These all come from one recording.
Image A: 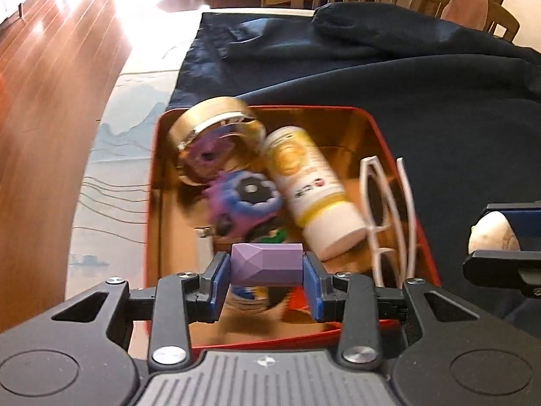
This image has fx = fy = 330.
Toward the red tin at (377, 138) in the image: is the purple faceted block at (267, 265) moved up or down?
Up
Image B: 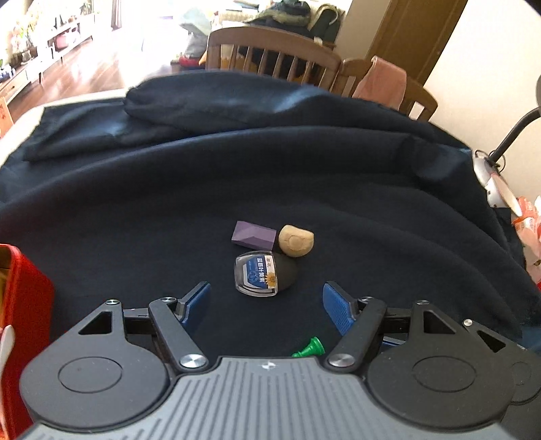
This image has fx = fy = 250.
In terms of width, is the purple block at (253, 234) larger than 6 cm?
No
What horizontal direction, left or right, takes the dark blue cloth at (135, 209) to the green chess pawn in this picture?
Right
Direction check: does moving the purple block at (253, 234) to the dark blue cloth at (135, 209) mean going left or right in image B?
Left
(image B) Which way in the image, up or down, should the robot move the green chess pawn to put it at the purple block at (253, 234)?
Up
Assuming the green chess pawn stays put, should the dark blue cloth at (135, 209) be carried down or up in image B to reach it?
Down
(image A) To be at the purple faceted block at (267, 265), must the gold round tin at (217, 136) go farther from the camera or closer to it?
Closer
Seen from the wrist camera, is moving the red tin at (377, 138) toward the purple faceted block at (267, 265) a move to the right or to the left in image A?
Left
